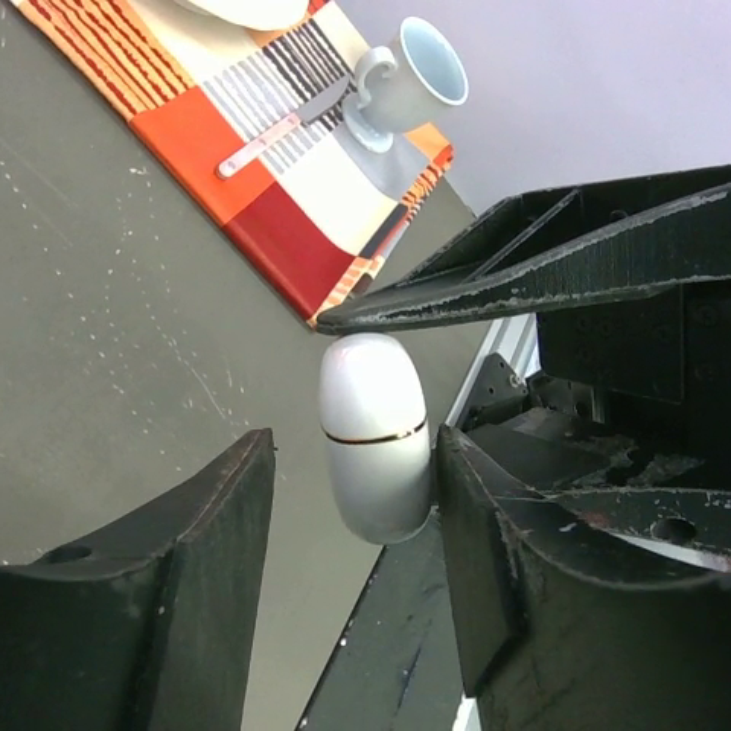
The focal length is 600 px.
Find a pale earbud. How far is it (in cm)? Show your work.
Location: (373, 402)
Edge pixels: (360, 333), (394, 542)
Size in the image = √((394 − 360)² + (542 − 333)²) = 212 px
True size ≈ 4.5 cm
Depth = focal length × true size / size in the image = 600 × 4.5 / 212 = 12.7 cm
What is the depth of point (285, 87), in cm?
52.7
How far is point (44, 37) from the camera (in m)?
0.39
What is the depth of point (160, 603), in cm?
6.9
